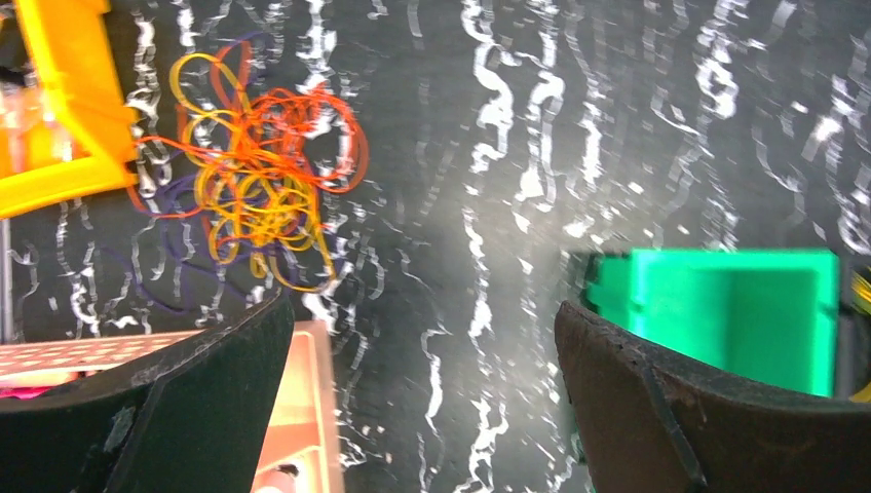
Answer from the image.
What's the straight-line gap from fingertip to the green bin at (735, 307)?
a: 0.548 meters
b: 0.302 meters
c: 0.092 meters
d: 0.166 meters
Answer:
b
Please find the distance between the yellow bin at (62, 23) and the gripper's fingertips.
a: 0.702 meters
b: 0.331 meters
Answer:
b
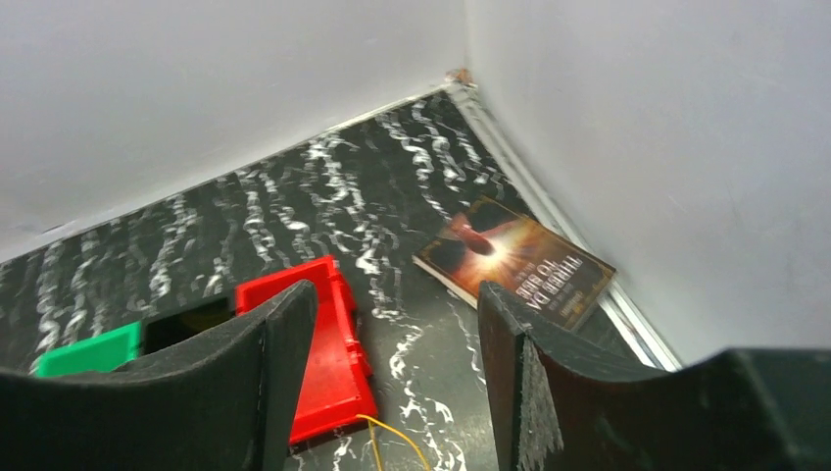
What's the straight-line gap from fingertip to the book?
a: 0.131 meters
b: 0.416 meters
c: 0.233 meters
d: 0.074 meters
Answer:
b
